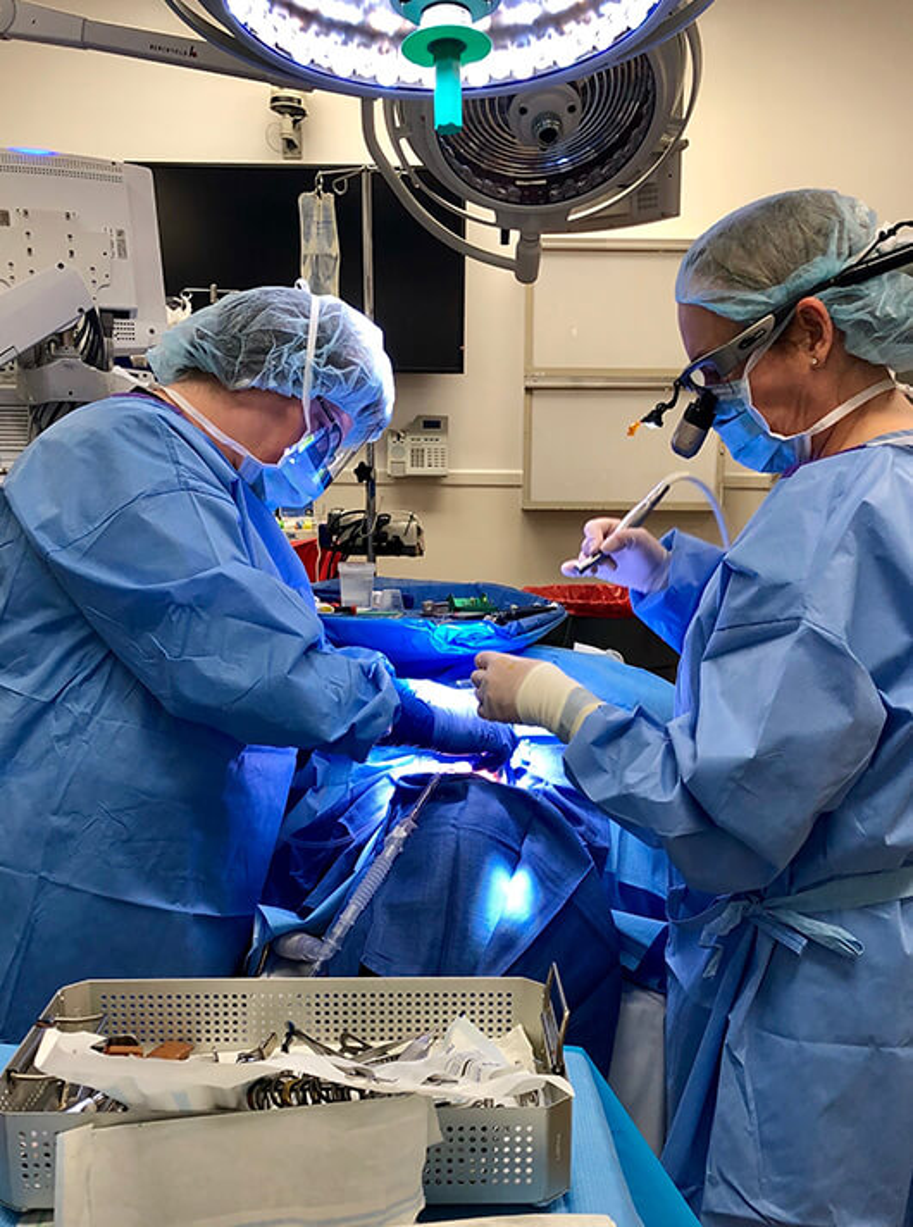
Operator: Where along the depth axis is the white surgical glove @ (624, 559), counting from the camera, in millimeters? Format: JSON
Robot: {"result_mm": 1532}
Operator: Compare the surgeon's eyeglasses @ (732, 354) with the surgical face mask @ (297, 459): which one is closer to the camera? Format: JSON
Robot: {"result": "surgeon's eyeglasses"}
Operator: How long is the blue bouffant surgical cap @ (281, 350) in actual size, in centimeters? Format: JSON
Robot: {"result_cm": 26.5}
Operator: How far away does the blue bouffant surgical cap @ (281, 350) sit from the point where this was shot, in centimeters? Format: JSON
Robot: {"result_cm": 135.0}
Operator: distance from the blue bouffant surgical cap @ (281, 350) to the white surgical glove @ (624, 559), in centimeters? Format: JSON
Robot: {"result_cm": 51.4}
